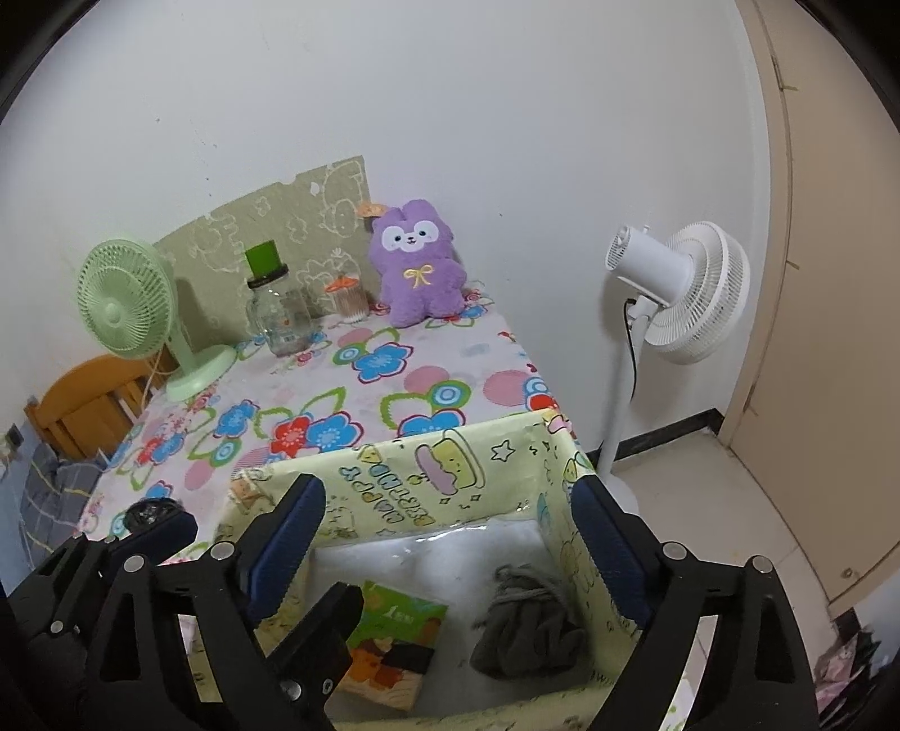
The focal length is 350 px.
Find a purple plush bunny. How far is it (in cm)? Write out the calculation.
Pixel: (410, 249)
Endpoints: (378, 272), (453, 252)
Size in the image = √((453 − 378)² + (272 − 252)²) = 78 px
Actual size ≈ 12.1 cm
Distance from the camera = focal length × actual size / size in the image = 350 × 12.1 / 78 = 54.3 cm
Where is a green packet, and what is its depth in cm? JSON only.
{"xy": [395, 635], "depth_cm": 15.0}
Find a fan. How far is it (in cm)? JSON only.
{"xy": [692, 280], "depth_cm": 47.1}
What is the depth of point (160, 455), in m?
0.370
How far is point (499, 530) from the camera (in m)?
0.219
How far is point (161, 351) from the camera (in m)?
0.587
